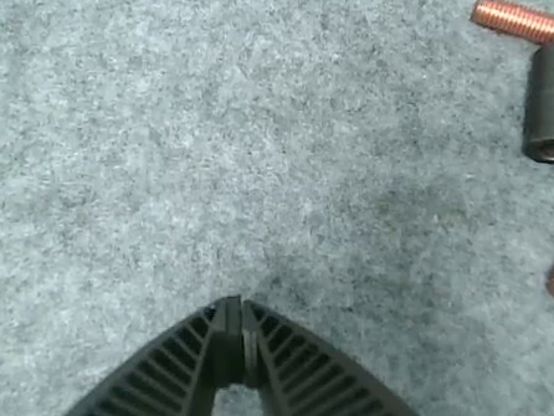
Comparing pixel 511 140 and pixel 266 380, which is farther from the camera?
pixel 511 140

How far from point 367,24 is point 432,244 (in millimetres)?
67

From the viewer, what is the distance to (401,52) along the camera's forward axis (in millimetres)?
164

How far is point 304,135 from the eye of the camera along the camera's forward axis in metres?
0.16

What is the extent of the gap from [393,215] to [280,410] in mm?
74

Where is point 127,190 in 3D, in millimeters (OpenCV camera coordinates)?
(-40, -5, 149)

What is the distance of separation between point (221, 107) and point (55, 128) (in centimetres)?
4.5

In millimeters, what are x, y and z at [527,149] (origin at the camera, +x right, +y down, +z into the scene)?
(68, -16, 156)

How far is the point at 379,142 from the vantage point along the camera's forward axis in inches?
6.17

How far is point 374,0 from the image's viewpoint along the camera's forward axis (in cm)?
16.8

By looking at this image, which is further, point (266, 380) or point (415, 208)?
point (415, 208)

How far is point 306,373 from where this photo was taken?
0.10 m

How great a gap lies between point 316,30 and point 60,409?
12.2 centimetres

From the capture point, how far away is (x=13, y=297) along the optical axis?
0.461 feet

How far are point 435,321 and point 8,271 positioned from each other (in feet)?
0.36

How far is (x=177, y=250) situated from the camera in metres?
0.15

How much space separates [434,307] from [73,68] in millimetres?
117

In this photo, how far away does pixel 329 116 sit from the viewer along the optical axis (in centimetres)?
15.8

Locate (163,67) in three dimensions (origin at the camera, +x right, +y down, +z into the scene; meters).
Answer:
(-0.032, -0.040, 0.159)

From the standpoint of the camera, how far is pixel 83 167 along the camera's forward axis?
15.0cm
